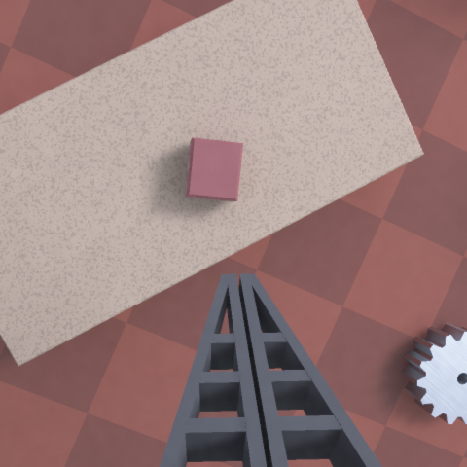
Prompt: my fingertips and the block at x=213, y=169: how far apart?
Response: roughly 7 cm

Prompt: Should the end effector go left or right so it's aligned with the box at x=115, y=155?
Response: I'm going with left.

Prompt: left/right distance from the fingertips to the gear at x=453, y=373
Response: Maybe 12 cm to the right.

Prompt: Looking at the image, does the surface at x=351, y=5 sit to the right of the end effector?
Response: yes

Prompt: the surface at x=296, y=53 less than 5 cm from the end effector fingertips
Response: no

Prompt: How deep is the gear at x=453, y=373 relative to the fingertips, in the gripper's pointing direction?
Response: 5 cm ahead.

